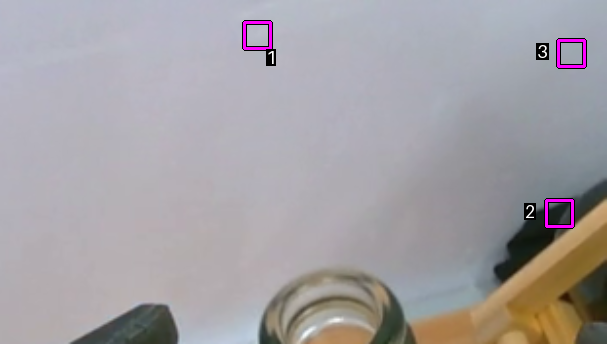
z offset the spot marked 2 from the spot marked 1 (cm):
12
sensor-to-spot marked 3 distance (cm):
41
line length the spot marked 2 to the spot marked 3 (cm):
12
